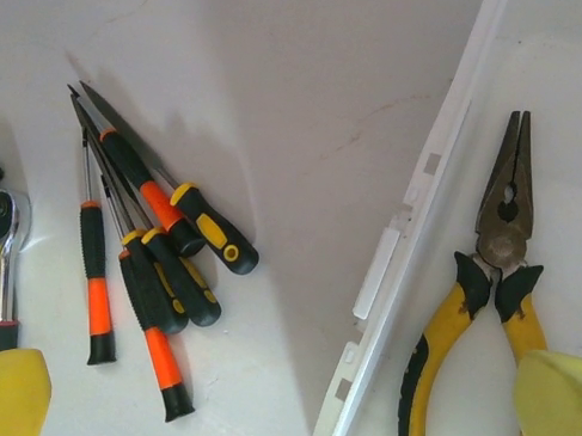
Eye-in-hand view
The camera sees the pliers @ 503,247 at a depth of twenty centimetres.
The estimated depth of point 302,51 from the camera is twenty-five centimetres.
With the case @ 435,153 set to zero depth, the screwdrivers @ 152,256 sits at ten centimetres.
